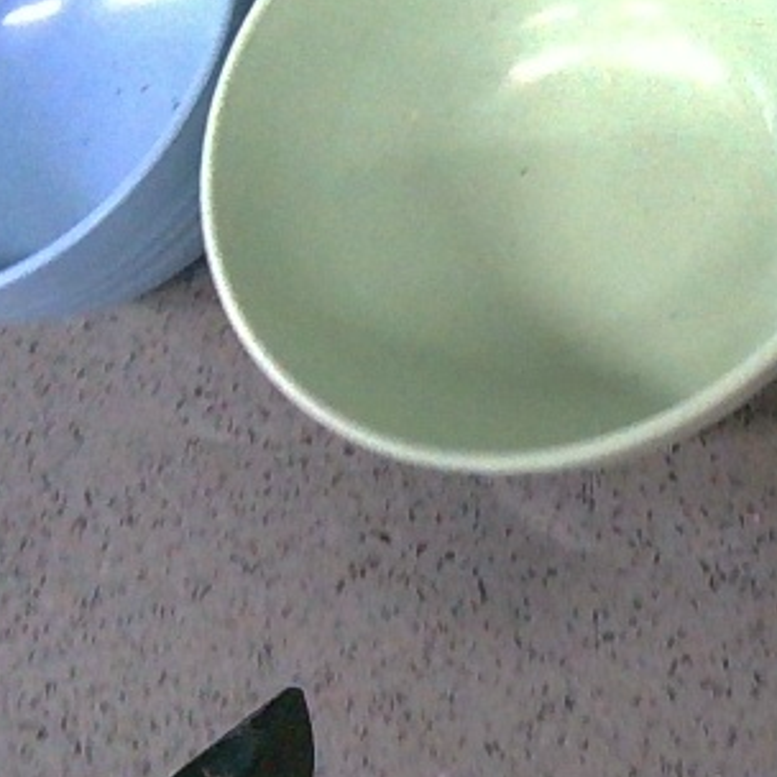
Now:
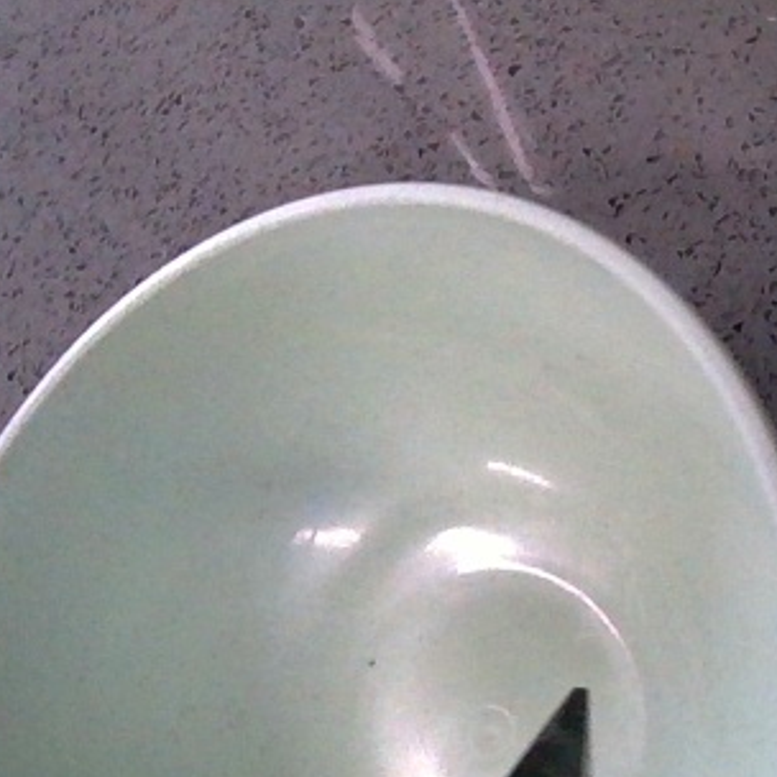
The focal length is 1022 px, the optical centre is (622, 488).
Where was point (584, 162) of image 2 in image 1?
out of view
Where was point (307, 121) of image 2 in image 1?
out of view
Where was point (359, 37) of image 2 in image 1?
out of view
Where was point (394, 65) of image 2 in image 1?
out of view
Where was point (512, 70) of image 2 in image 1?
out of view
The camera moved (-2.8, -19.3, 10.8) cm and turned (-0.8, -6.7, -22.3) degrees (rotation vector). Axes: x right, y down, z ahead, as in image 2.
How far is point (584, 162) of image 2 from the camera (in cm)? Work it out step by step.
Same point in image 1: out of view, so can't triangulate
Depth: about 21.9 cm
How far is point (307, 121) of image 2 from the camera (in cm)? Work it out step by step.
Same point in image 1: out of view, so can't triangulate
Depth: about 24.4 cm
